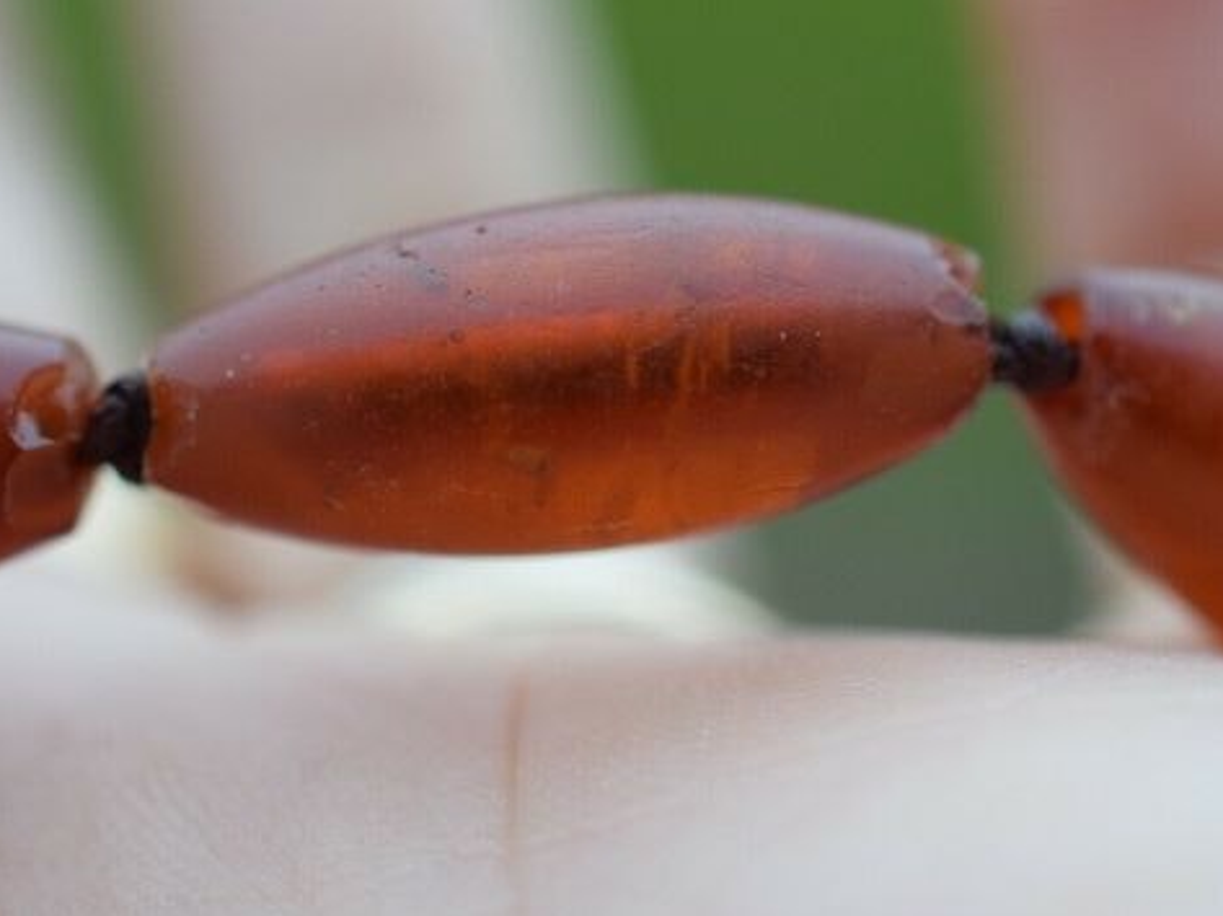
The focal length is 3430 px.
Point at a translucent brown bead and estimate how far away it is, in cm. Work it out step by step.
Location: (572, 376)
Endpoints: (153, 423), (983, 329)
Apparent size = √((983 - 153)² + (423 - 329)²) = 835 px
Real size ≈ 3.0 cm
Depth = focal length × real size / apparent size = 3430 × 3.0 / 835 = 12.3 cm
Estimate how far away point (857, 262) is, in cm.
12.5
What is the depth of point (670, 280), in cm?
12.3
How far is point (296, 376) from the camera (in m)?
0.12
